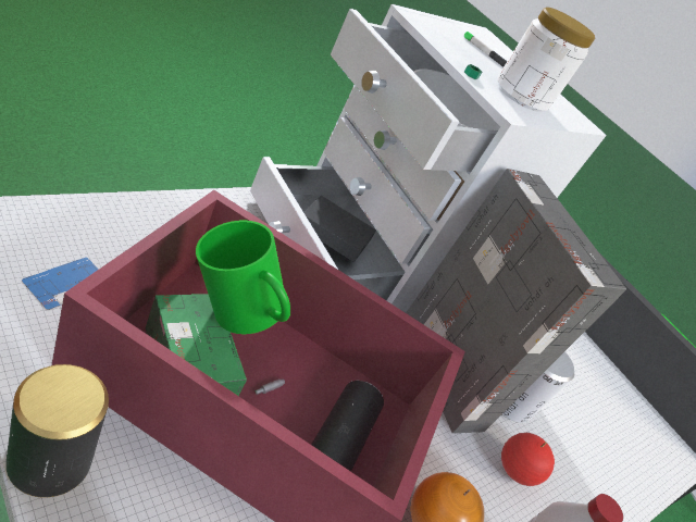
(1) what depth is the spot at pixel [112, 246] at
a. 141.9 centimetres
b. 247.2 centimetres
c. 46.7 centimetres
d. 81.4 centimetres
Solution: d. 81.4 centimetres
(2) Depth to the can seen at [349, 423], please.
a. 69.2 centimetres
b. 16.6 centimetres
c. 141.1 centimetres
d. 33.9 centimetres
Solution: a. 69.2 centimetres
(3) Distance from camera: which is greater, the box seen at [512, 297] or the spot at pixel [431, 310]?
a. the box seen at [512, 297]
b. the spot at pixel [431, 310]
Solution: b. the spot at pixel [431, 310]
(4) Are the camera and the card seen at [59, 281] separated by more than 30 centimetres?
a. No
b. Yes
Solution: b. Yes
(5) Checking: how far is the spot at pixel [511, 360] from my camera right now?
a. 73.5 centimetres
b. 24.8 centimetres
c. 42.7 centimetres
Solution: a. 73.5 centimetres
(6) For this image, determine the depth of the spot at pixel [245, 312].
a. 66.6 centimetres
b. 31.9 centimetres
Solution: a. 66.6 centimetres
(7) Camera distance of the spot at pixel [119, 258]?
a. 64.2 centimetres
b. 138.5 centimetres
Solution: a. 64.2 centimetres
